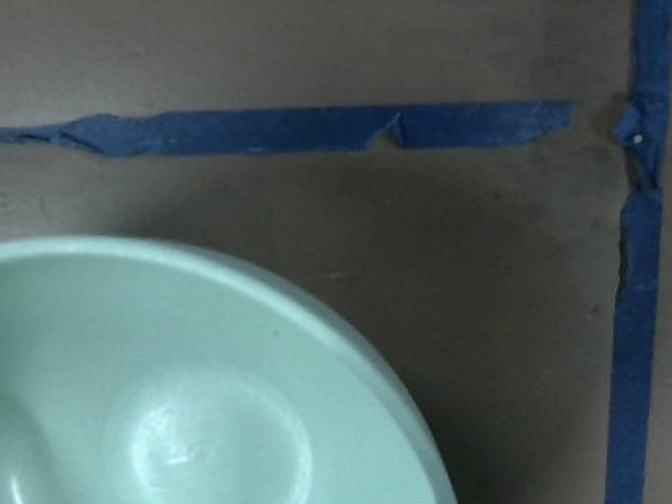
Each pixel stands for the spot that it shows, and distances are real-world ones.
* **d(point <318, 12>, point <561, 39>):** 5.4 cm
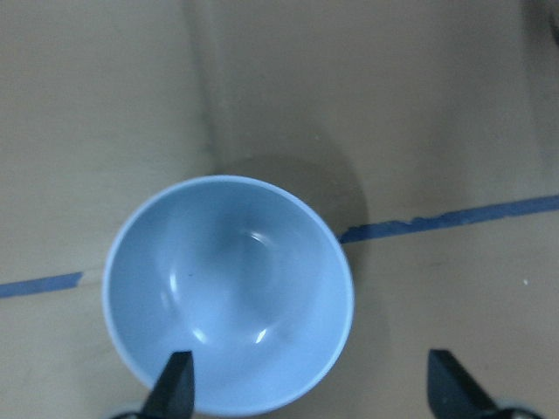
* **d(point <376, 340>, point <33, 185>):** 25.1 cm
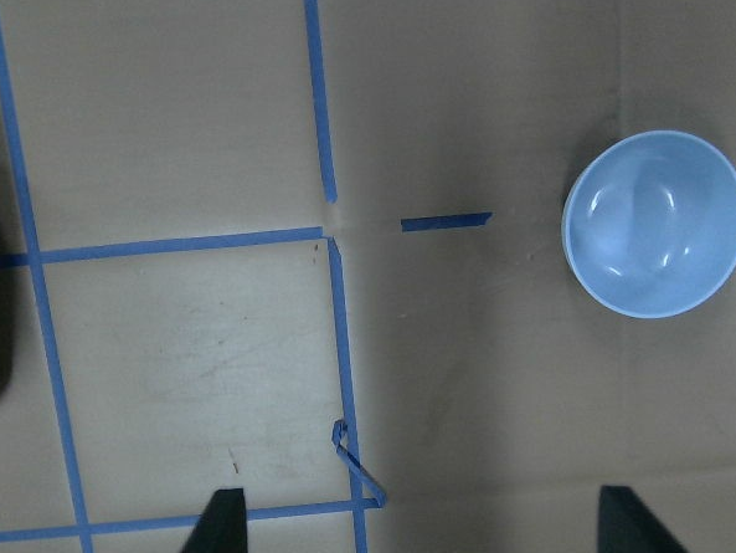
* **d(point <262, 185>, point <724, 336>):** 40.7 cm
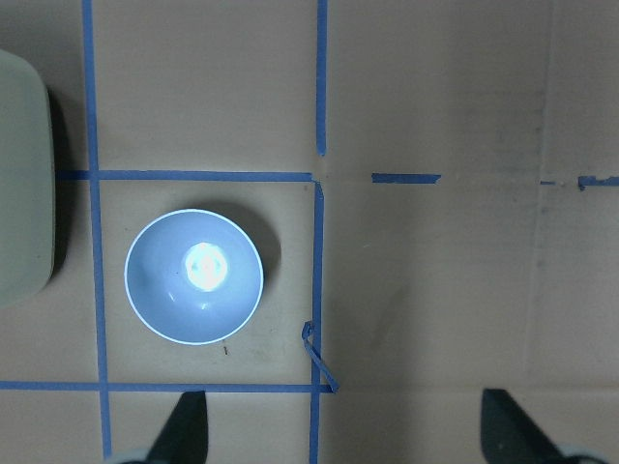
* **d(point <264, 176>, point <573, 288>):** 36.1 cm
